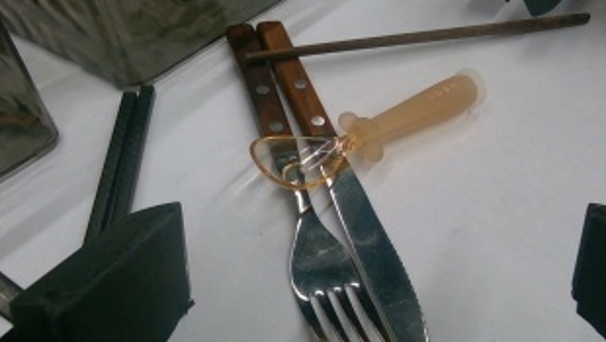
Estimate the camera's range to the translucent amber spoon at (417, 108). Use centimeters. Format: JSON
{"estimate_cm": 19.5}
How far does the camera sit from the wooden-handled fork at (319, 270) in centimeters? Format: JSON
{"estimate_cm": 14.8}
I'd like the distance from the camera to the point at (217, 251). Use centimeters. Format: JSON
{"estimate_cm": 15.7}
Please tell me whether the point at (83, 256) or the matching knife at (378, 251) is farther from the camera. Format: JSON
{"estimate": "matching knife at (378, 251)"}
